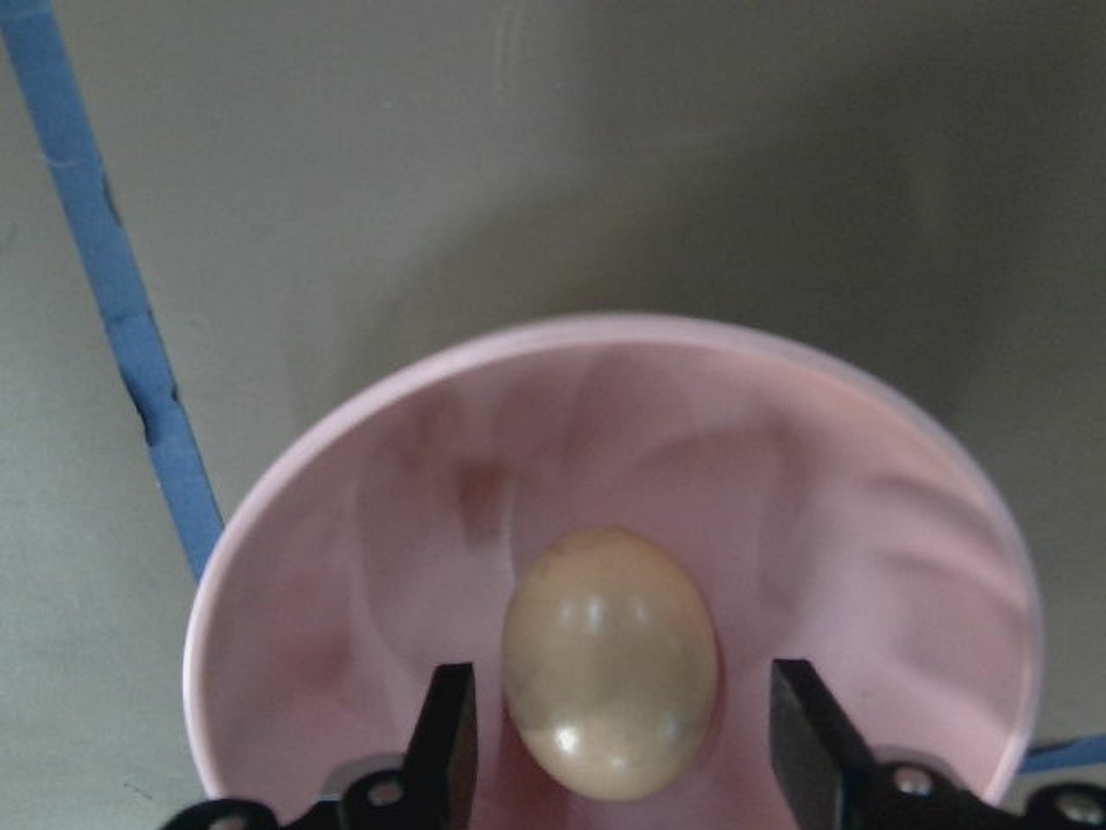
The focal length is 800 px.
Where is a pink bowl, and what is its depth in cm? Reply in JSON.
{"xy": [842, 536], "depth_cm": 15.2}
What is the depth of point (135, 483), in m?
0.170
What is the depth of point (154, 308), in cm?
15.7
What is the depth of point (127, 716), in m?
0.193
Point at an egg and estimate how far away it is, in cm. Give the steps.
Pixel: (609, 630)
Opposite edges: (503, 664), (716, 664)
Span in pixels = 716 - 503 = 213 px
Physical span ≈ 4.0 cm
Distance = focal length * physical span / span in pixels = 800 * 4.0 / 213 = 15.0 cm
